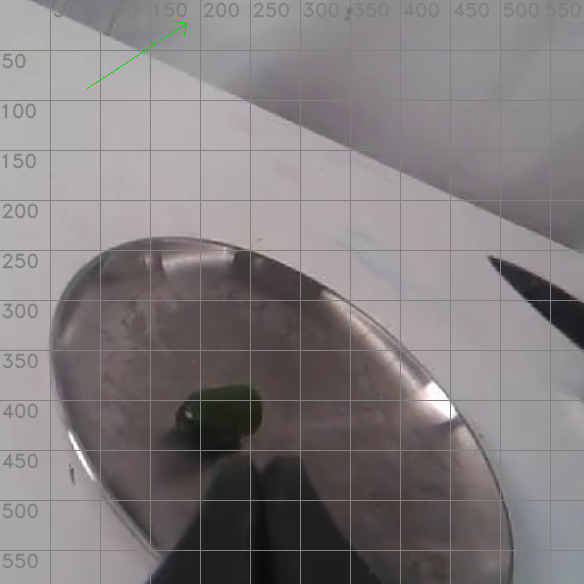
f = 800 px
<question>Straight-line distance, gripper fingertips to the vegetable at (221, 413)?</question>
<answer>0.236 m in a straight line.</answer>
